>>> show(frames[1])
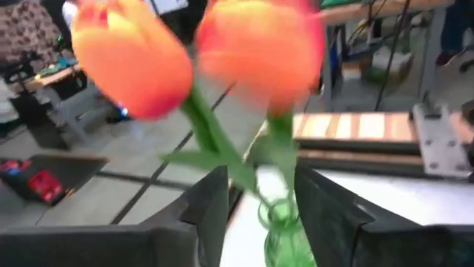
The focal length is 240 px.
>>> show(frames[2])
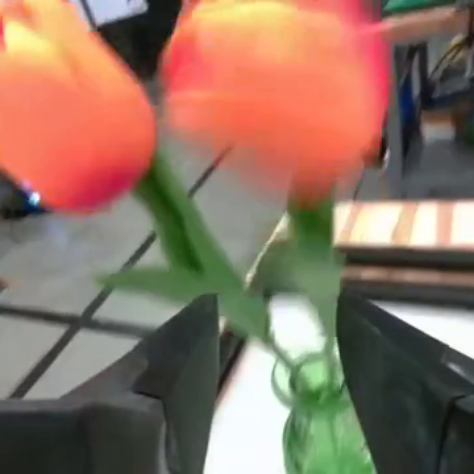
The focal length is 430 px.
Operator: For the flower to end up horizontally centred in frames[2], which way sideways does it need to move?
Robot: Right.
